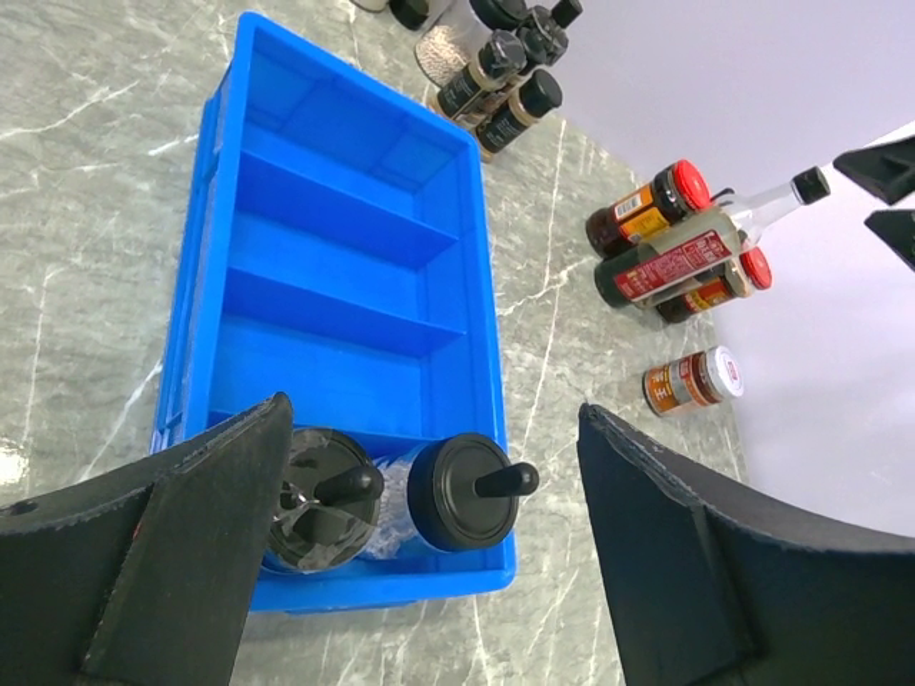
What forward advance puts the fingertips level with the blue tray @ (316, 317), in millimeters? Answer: 169
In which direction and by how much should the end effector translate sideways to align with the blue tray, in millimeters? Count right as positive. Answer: -89
